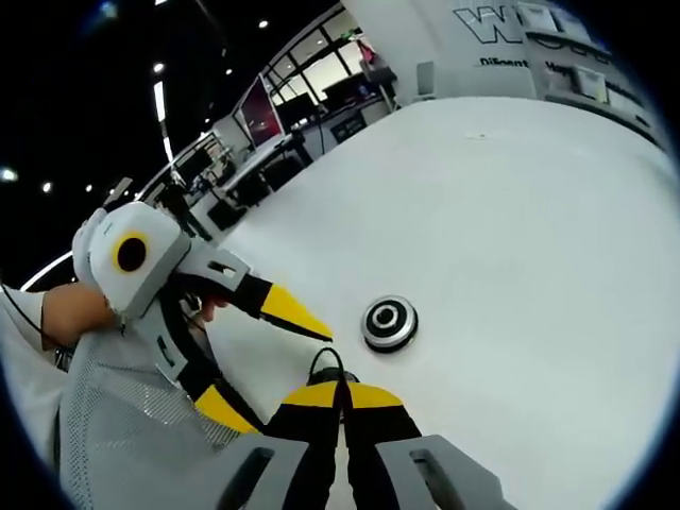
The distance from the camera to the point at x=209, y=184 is 309.5 cm.
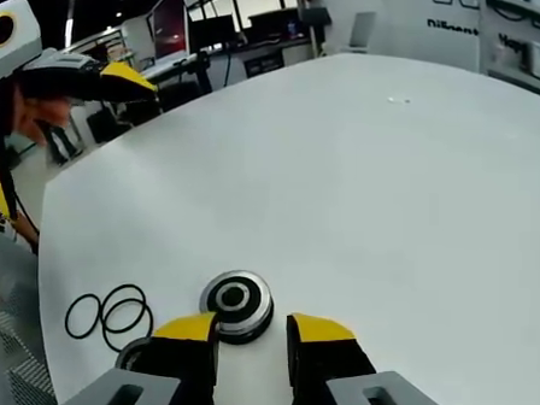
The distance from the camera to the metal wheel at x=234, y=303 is 13.1 cm.
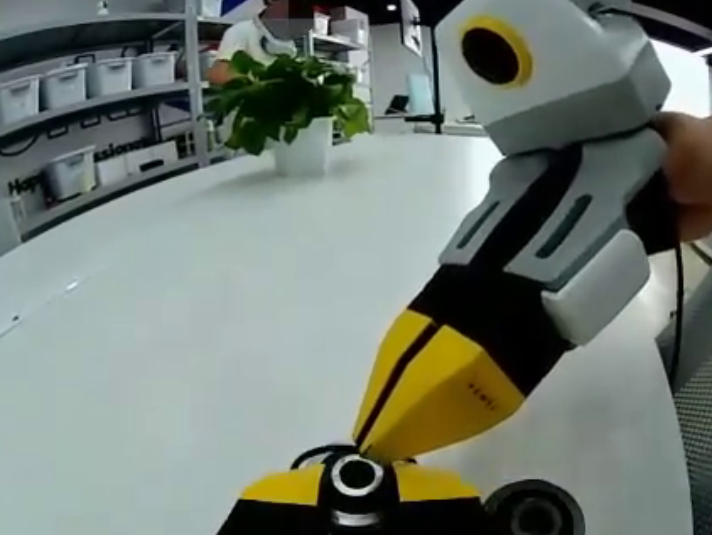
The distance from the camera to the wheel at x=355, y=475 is 11.6 cm.
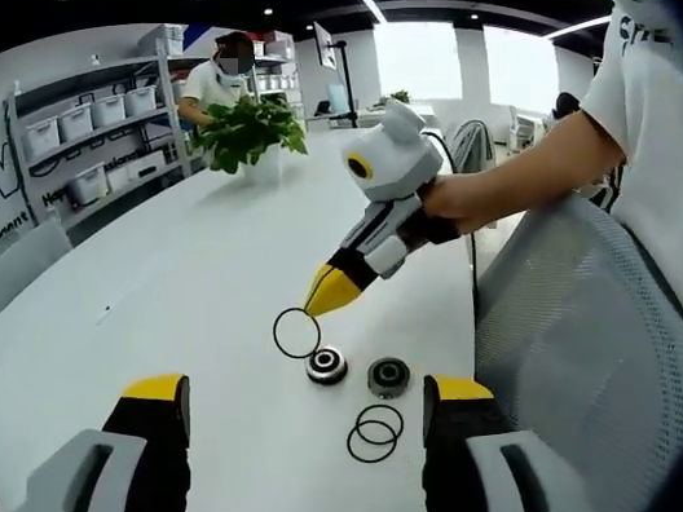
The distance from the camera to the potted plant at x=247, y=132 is 73.5 cm.
